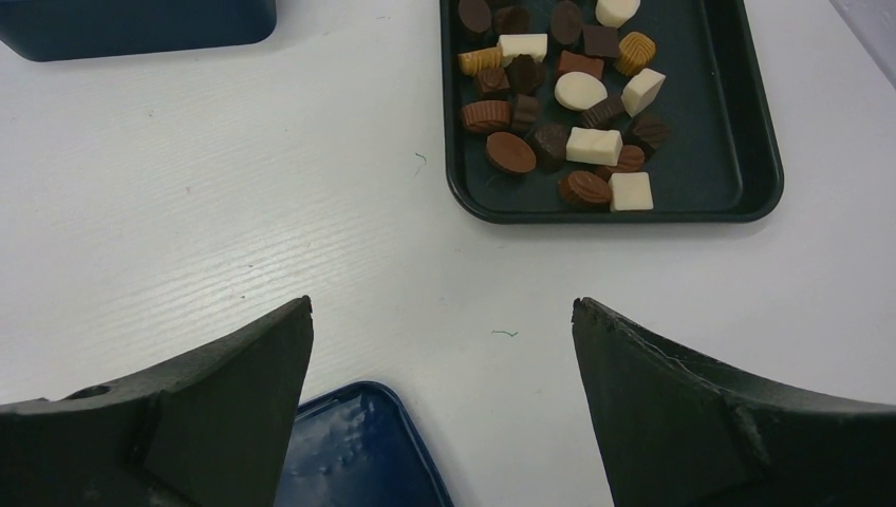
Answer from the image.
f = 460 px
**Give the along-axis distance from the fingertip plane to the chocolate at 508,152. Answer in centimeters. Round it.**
17 centimeters

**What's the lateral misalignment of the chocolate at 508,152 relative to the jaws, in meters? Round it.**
right: 0.04 meters

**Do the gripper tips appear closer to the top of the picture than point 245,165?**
no

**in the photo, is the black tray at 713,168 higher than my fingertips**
yes

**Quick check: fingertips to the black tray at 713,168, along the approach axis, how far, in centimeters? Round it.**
19 centimeters

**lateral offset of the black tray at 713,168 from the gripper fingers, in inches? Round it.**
right: 8 inches

